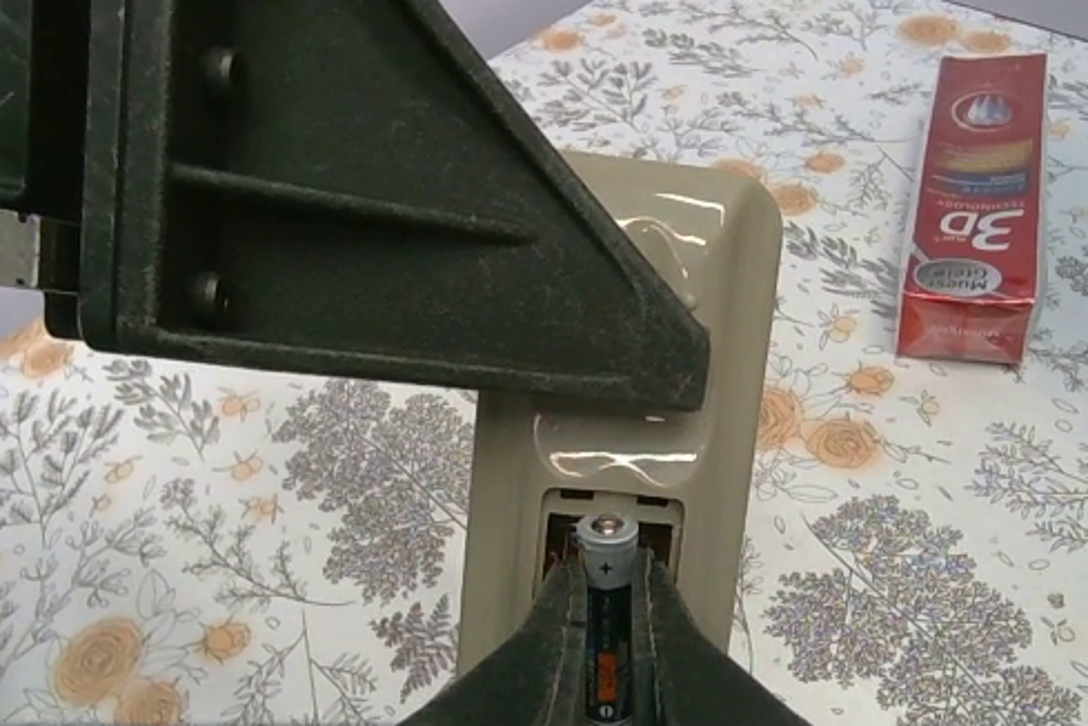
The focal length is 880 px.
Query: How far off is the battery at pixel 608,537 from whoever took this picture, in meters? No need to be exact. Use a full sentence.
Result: Seen from the camera, the battery at pixel 608,537 lies at a depth of 0.14 m.
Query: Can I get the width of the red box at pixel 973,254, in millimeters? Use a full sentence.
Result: For the red box at pixel 973,254, the width is 55 mm.
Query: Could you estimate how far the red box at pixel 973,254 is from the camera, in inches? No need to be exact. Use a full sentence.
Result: The camera is separated from the red box at pixel 973,254 by 15 in.
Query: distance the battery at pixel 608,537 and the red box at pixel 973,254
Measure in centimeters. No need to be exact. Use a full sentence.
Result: The direct distance between the battery at pixel 608,537 and the red box at pixel 973,254 works out to 32 cm.
